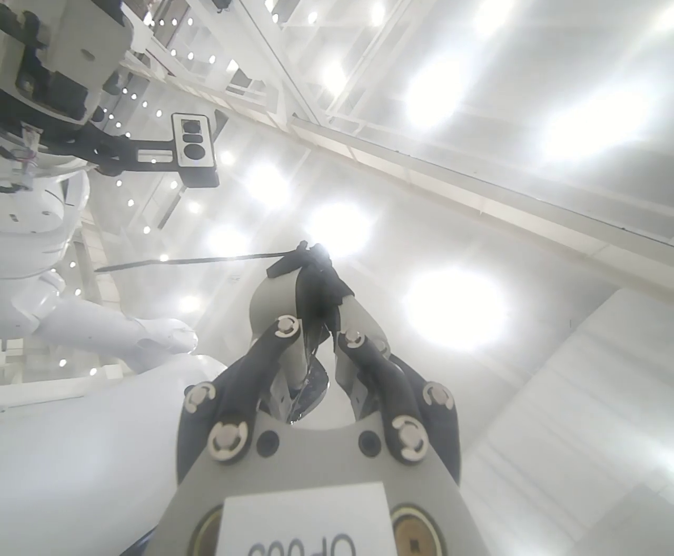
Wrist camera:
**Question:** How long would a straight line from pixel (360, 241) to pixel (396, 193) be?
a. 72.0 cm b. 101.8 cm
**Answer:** a

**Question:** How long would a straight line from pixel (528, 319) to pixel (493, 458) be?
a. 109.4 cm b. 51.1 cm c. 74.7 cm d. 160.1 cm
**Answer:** a

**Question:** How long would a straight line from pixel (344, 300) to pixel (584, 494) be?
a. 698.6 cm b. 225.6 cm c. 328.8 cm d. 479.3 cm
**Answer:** b

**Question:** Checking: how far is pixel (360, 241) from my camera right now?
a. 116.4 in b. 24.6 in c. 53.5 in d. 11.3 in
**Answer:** a

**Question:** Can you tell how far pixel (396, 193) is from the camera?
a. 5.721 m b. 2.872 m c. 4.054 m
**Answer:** b

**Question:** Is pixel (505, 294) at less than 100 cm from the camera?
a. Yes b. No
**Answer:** b

